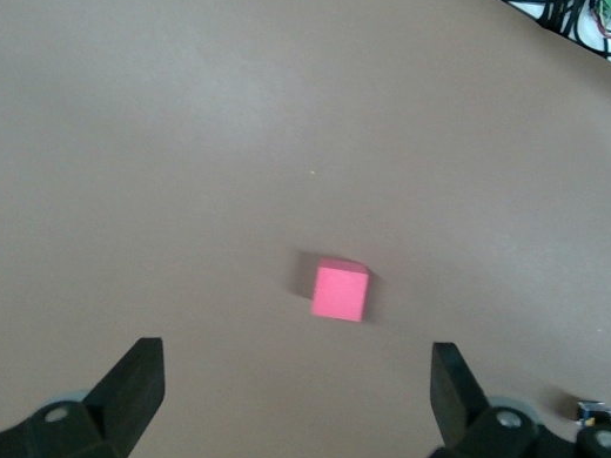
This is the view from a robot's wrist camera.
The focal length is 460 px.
What's the approach distance from the fingertips to the pink cube?
Answer:
~37.9 cm
Relative to the TCP, is the pink cube off to the right?
Answer:
yes
